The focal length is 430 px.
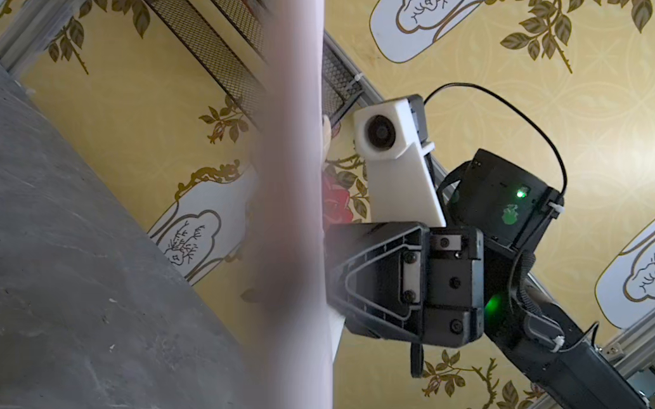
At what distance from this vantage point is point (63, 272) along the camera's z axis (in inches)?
17.56

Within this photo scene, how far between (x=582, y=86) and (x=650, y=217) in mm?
223

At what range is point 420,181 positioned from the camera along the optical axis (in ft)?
0.86

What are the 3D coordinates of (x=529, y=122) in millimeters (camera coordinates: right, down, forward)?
(317, -120, 697)

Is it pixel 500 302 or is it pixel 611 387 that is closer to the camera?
pixel 500 302

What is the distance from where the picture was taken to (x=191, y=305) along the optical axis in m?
0.62

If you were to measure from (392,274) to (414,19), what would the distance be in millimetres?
581

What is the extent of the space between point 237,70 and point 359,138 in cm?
48.5

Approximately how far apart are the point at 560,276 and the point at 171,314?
2.010 feet

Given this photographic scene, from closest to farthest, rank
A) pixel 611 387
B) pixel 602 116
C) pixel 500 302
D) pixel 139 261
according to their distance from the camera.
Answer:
pixel 500 302, pixel 611 387, pixel 139 261, pixel 602 116

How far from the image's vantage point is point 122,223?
62.3 cm

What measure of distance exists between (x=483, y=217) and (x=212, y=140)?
1.764 ft

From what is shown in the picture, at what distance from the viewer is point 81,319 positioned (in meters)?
0.42

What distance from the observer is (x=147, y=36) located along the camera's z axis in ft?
2.39

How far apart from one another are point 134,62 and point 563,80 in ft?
2.33

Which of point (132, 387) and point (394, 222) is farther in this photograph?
point (132, 387)

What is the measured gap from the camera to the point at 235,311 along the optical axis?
737 millimetres

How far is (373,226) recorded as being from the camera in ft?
0.86

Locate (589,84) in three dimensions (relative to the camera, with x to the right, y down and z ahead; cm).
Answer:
(41.2, -17.6, 70.3)

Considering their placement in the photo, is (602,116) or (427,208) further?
(602,116)

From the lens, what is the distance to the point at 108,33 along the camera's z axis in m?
0.73

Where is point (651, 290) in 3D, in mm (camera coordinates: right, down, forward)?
(521, 132, 706)

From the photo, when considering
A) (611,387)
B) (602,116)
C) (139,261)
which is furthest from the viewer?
(602,116)
